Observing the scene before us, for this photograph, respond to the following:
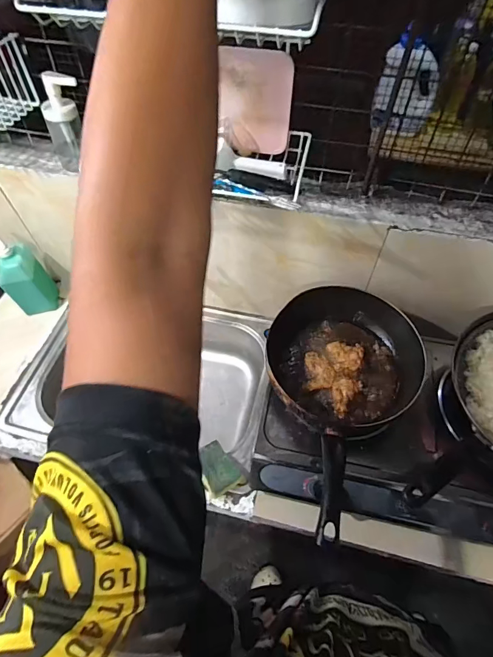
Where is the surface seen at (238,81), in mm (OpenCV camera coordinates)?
(-12, -396, 615)

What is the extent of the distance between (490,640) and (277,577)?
2.387 feet

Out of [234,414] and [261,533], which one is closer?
[234,414]

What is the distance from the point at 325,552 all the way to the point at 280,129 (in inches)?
56.67

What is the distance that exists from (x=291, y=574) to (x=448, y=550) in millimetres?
871

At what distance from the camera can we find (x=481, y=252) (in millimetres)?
723

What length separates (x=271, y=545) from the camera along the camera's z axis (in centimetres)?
146.4

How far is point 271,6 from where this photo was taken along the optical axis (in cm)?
42.2

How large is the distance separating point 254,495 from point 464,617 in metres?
1.132

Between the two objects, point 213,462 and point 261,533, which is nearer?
point 213,462

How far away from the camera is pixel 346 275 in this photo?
0.832 metres

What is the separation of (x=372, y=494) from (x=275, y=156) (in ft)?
2.074

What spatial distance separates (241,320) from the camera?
1017mm

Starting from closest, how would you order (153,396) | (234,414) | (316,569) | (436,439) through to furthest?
1. (153,396)
2. (436,439)
3. (234,414)
4. (316,569)

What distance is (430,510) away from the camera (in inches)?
27.14

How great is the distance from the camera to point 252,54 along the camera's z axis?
1.899 feet

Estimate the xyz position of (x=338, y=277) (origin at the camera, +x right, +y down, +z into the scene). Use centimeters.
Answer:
(20.2, -11.3, 84.4)

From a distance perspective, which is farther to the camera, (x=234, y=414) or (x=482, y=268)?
(x=234, y=414)

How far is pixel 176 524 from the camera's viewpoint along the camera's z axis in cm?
16.8

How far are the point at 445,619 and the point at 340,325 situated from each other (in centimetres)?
125.3

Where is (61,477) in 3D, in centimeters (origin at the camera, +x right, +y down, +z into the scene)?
(-8.0, 6.5, 16.7)

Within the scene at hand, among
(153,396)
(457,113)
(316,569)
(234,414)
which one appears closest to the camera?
(153,396)

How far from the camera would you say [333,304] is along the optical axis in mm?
804
